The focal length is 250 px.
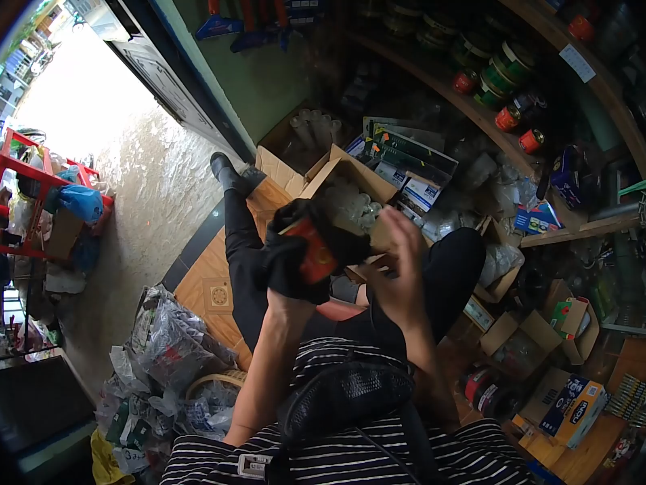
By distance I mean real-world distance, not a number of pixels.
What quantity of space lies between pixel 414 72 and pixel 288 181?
58.0 centimetres

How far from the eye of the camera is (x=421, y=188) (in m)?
0.72

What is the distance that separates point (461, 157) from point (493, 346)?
77.0cm

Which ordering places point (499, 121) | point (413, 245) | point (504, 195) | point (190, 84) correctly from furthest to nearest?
1. point (504, 195)
2. point (190, 84)
3. point (499, 121)
4. point (413, 245)

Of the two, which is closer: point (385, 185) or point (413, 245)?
point (413, 245)

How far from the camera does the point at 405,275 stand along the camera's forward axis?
0.965 feet

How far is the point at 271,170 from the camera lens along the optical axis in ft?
3.00

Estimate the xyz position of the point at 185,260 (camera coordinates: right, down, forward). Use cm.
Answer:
(-65.4, 8.1, 104.7)

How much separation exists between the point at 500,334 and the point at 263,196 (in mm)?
1215

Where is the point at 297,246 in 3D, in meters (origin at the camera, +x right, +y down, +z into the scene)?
(-0.026, 0.004, 0.256)

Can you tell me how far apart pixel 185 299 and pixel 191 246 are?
25.4cm

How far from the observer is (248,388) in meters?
0.31

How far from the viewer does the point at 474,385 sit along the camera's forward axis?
831 millimetres

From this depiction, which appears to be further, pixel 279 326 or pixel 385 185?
pixel 385 185

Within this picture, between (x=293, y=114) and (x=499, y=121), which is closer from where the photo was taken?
(x=499, y=121)

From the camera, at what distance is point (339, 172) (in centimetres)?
85.6

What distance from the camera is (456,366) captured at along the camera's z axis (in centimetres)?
98.5

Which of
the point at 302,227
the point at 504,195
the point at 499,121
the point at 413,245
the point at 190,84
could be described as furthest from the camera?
the point at 504,195

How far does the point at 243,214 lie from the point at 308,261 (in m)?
0.72

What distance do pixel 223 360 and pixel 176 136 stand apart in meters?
1.25

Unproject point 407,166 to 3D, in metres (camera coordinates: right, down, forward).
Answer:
(0.256, -0.235, 0.706)

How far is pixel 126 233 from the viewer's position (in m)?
1.12

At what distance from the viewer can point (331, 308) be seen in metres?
0.59
